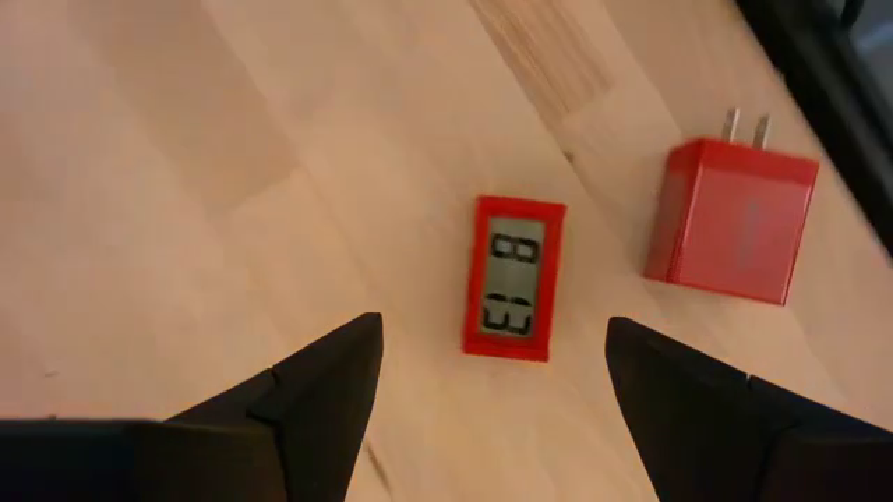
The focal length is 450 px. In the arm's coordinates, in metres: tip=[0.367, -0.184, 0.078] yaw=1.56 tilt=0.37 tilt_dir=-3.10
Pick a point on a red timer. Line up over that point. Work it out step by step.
Red timer: pixel (515, 276)
Going straight down, the gripper lands at: (480, 308)
Gap right in the picture ≈ 0.013 m
Gap up in the picture ≈ 0.013 m
Picture right, in the arm's axes = (cos(yaw), sin(yaw)) = (cos(1.56), sin(1.56)) = (0.011, 1.000)
Picture up, in the arm's axes = (-sin(yaw), cos(yaw)) = (-1.000, 0.011)
Move = gap right × picture right + gap up × picture up = 0.013 × (0.011, 1.000) + 0.013 × (-1.000, 0.011) = (-0.013, 0.013) m
Target = tip + move = (0.367, -0.184) + (-0.013, 0.013) = (0.354, -0.171) m
Length of the move = √((-0.013)² + 0.013²) = 0.018 m
Lined up already (within 0.02 m)? 0.018 < 0.02, so yes
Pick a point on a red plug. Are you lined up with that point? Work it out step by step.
Red plug: pixel (733, 221)
Going straight down, the gripper lands at: (480, 308)
Gap right in the picture ≈ 0.089 m
Gap up in the picture ≈ 0.033 m
Picture right, in the arm's axes = (cos(yaw), sin(yaw)) = (cos(1.56), sin(1.56)) = (0.011, 1.000)
Picture up, in the arm's axes = (-sin(yaw), cos(yaw)) = (-1.000, 0.011)
Move = gap right × picture right + gap up × picture up = 0.089 × (0.011, 1.000) + 0.033 × (-1.000, 0.011) = (-0.032, 0.089) m
Target = tip + move = (0.367, -0.184) + (-0.032, 0.089) = (0.335, -0.095) m
Length of the move = √((-0.032)² + 0.089²) = 0.095 m
Lined up (within 0.02 m)? 0.095 ≥ 0.02, so no
